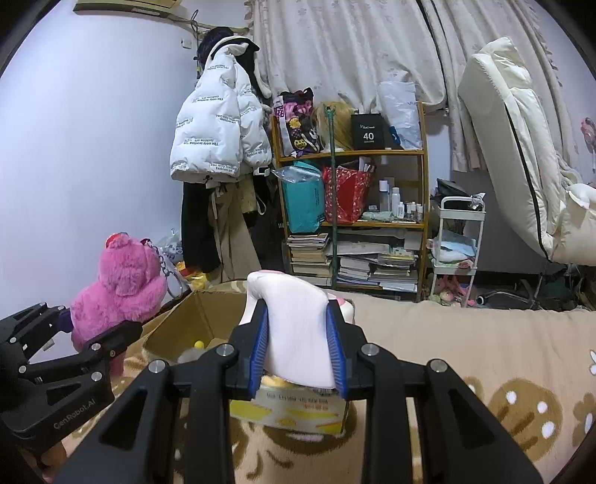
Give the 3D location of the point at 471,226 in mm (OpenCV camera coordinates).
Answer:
(854, -101, 889)

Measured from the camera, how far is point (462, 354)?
0.274m

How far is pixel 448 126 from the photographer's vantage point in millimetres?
892

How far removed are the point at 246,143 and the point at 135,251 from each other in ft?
2.926

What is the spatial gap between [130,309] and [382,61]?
4.216 feet

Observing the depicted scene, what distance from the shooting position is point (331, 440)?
199 millimetres

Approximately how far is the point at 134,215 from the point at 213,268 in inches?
20.38

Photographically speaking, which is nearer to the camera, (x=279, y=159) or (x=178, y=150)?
(x=178, y=150)

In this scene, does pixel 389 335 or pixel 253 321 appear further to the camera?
pixel 389 335

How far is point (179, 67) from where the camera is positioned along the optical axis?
0.986 meters

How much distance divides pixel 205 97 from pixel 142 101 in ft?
1.717

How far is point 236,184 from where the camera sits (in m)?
1.103

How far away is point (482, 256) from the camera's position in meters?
1.034

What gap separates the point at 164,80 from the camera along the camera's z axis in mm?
928

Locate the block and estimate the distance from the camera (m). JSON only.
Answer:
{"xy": [298, 328], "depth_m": 0.105}

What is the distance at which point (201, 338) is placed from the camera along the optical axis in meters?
0.344

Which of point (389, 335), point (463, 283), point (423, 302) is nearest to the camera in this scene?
point (389, 335)

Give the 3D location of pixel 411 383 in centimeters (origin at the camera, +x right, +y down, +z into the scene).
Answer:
(3.9, 4.7, 6.2)
